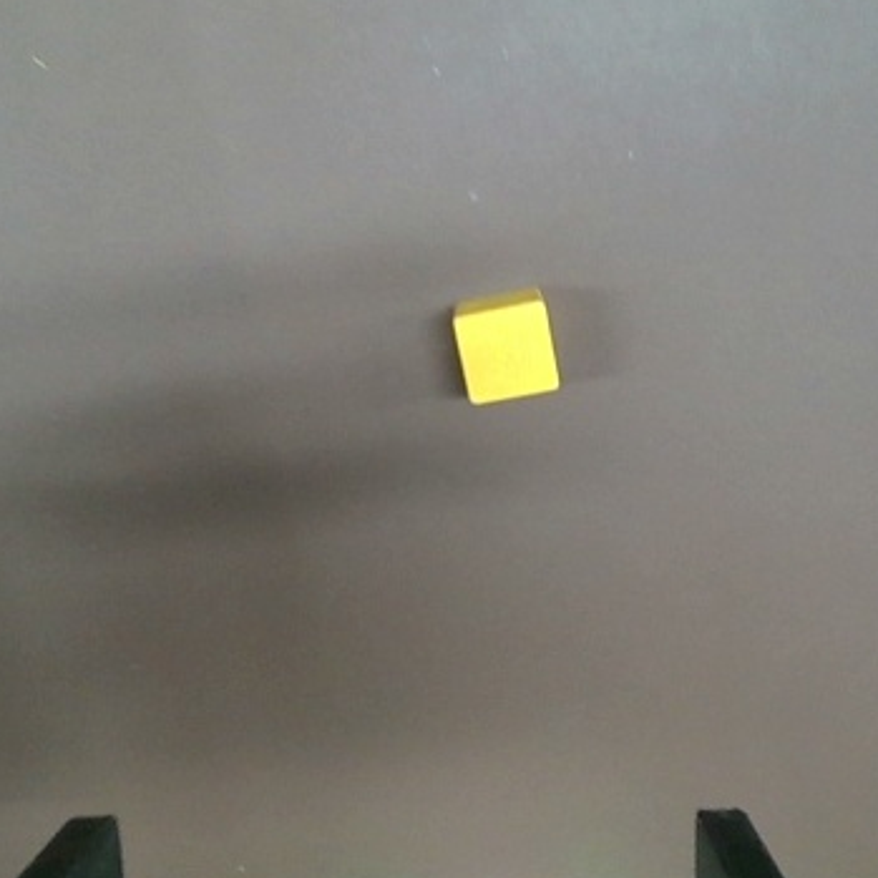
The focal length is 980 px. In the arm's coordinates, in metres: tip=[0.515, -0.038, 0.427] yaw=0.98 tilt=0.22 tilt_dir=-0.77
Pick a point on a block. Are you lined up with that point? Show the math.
Block: pixel (504, 330)
Going straight down, the gripper lands at: (475, 351)
Offset right in the image ~ 0.016 m
Offset up in the image ~ 0.012 m
Image right, in the arm's axes = (cos(yaw), sin(yaw)) = (cos(0.98), sin(0.98)) = (0.557, 0.830)
Image up, in the arm's axes = (-sin(yaw), cos(yaw)) = (-0.830, 0.557)
Move = offset right * image right + offset up * image up = 0.016 * (0.557, 0.830) + 0.012 * (-0.830, 0.557) = (-0.001, 0.020) m
New position = tip + move = (0.515, -0.038) + (-0.001, 0.020) = (0.514, -0.018) m
Distance to move = sqrt((-0.001)**2 + 0.020**2) = 0.02002 m
Lined up (within 0.02 m)? 0.02002 >= 0.02, so no
